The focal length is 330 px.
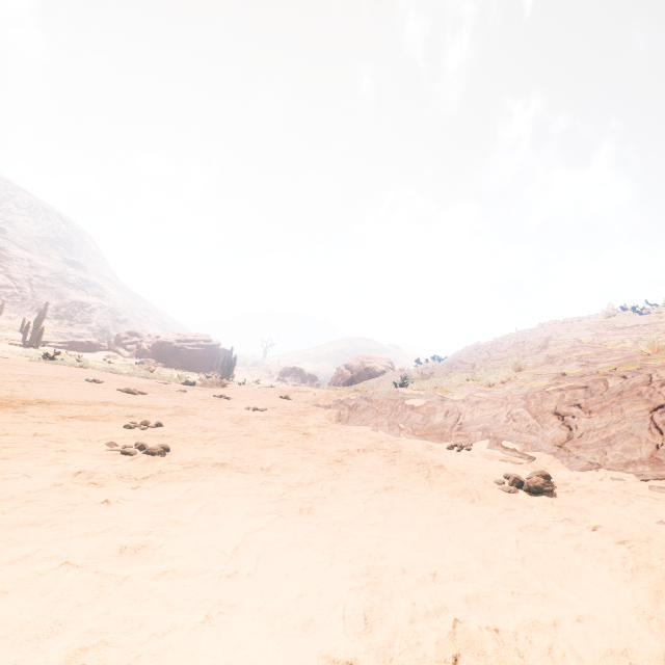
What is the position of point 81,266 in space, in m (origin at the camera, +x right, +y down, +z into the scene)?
(-58.68, -15.43, 77.75)

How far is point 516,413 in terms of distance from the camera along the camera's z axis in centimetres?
650

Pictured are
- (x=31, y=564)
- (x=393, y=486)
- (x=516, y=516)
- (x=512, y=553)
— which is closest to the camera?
(x=31, y=564)

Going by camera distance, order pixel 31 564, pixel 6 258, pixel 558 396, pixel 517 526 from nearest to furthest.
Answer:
pixel 31 564 → pixel 517 526 → pixel 558 396 → pixel 6 258

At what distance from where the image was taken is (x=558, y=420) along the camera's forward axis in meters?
5.77

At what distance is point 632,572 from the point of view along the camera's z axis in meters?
2.39

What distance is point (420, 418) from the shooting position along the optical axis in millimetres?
7758

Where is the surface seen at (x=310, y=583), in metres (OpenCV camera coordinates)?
(-0.12, 1.39, 1.84)

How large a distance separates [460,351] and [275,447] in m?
11.2

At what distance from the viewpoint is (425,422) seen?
7.55 m

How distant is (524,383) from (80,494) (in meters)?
8.46

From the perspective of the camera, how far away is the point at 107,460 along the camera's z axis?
3.28 m

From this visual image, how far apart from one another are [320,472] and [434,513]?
1.49m

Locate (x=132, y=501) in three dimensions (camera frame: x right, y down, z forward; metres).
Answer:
(-1.49, 1.26, 2.48)

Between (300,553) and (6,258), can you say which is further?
(6,258)

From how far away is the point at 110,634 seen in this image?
1258 mm

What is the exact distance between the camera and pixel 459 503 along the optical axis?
3596mm

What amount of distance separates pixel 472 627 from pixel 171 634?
145 centimetres

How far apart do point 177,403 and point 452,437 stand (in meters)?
6.26

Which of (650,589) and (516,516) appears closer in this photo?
(650,589)

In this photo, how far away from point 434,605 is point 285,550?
947mm

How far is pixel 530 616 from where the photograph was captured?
1.85m

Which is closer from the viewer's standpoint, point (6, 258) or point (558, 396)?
point (558, 396)
